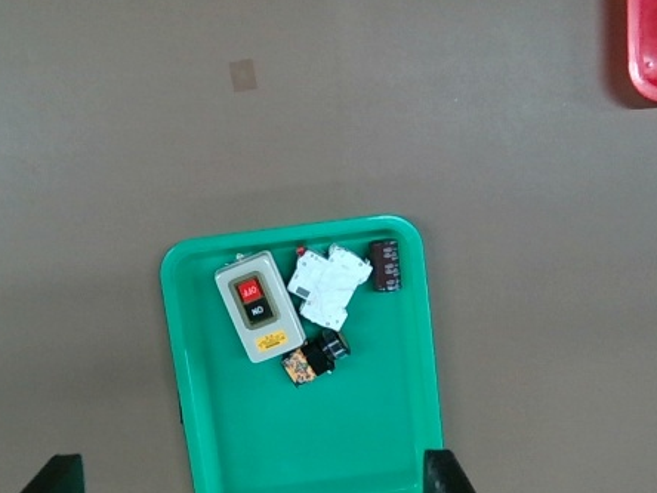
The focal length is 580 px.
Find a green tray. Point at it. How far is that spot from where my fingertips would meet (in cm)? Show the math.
Where the fingertips would meet: pixel (257, 463), depth ≈ 16.4 cm
Green tray: pixel (320, 458), depth ≈ 62.4 cm
Ahead = object depth - fingertip depth = 62.4 - 16.4 = 46.0 cm
Right of the fingertips ≈ 4.0 cm
Down from the fingertips ≈ 16.9 cm
Straight-line distance = sqrt(ahead^2 + right^2 + down^2) = sqrt(46.0^2 + 4.0^2 + 16.9^2) = 49.2 cm
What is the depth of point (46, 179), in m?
0.58
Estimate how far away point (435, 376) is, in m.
0.59
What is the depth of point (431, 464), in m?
0.14
